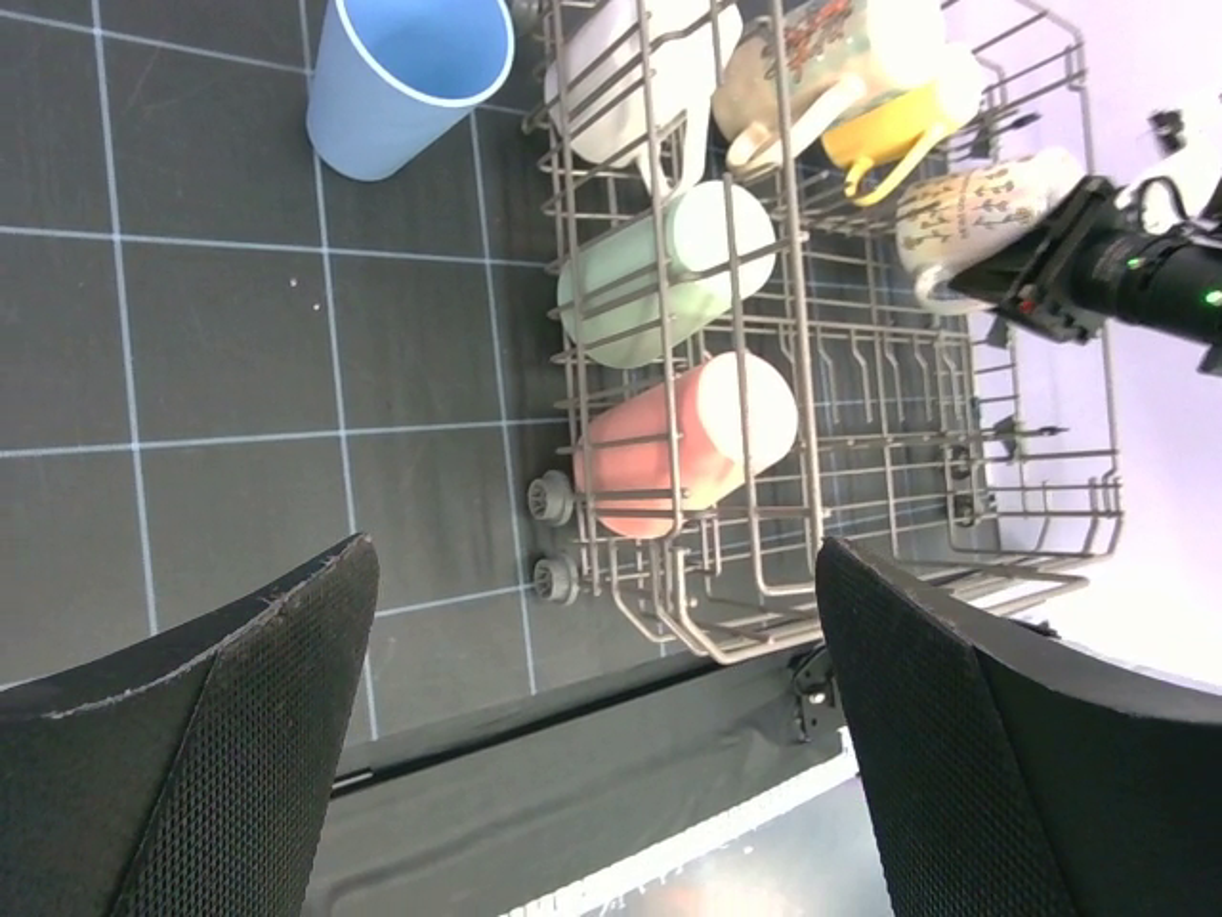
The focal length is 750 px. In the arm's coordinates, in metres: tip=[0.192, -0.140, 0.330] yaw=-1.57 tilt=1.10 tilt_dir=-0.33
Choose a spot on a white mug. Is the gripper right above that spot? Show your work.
White mug: pixel (680, 62)
Spot straight below the gripper: (290, 554)
Offset right in the picture ≈ 0.150 m
Offset up in the picture ≈ 0.259 m
Picture right, in the arm's axes = (cos(yaw), sin(yaw)) = (cos(-1.57), sin(-1.57)) = (0.001, -1.000)
Picture up, in the arm's axes = (-sin(yaw), cos(yaw)) = (1.000, 0.001)
Move = offset right × picture right + offset up × picture up = 0.150 × (0.001, -1.000) + 0.259 × (1.000, 0.001) = (0.259, -0.150) m
Target = tip + move = (0.192, -0.140) + (0.259, -0.150) = (0.451, -0.290) m
Length of the move = √(0.259² + (-0.150)²) = 0.299 m
Lined up (within 0.02 m)? 0.299 ≥ 0.02, so no
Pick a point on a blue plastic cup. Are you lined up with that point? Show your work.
Blue plastic cup: pixel (409, 48)
Spot straight below the gripper: (290, 554)
Offset right in the picture ≈ 0.035 m
Offset up in the picture ≈ 0.281 m
Picture right, in the arm's axes = (cos(yaw), sin(yaw)) = (cos(-1.57), sin(-1.57)) = (0.001, -1.000)
Picture up, in the arm's axes = (-sin(yaw), cos(yaw)) = (1.000, 0.001)
Move = offset right × picture right + offset up × picture up = 0.035 × (0.001, -1.000) + 0.281 × (1.000, 0.001) = (0.281, -0.035) m
Target = tip + move = (0.192, -0.140) + (0.281, -0.035) = (0.473, -0.175) m
Length of the move = √(0.281² + (-0.035)²) = 0.283 m
Lined up (within 0.02 m)? 0.283 ≥ 0.02, so no
